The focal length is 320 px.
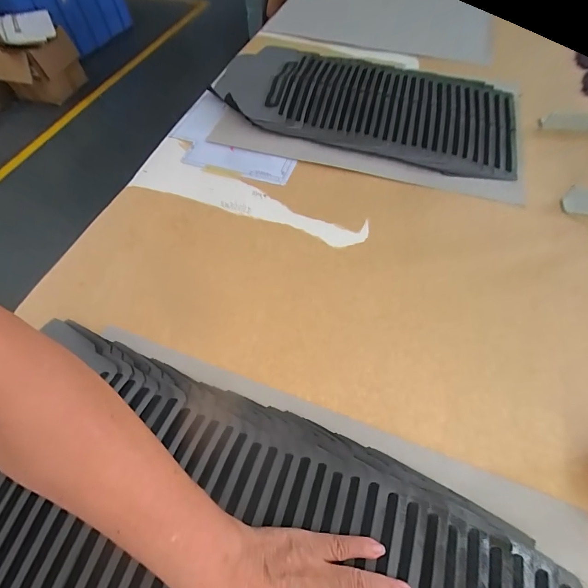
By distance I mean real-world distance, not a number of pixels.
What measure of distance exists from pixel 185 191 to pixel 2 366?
1.300 feet

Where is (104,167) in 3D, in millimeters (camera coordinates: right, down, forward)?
(-900, -600, 1546)

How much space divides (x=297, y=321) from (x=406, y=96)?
504 mm

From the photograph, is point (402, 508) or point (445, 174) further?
point (445, 174)

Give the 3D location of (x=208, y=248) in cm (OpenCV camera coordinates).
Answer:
(-12.2, -6.5, 46.4)

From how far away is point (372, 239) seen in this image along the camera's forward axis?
1.546 ft

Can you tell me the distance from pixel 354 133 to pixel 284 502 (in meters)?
0.58

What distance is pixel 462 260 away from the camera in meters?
0.46

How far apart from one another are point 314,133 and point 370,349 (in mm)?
400

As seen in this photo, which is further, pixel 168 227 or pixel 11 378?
pixel 168 227

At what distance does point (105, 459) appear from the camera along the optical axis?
0.687 feet

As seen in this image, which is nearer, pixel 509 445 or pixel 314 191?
pixel 509 445

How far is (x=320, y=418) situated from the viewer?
0.35 meters

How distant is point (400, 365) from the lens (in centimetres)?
38.1

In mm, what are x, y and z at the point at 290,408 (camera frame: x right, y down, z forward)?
(-4, 125, 354)

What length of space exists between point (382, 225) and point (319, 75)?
379 mm

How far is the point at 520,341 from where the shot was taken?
0.39 metres

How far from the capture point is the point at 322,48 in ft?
2.32

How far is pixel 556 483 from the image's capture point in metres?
0.32

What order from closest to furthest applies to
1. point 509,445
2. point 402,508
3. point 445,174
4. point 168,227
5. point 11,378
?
point 11,378 < point 402,508 < point 509,445 < point 168,227 < point 445,174

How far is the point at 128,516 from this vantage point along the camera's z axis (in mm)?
215

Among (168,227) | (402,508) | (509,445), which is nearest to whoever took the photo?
(402,508)

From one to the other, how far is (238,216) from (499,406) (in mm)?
413
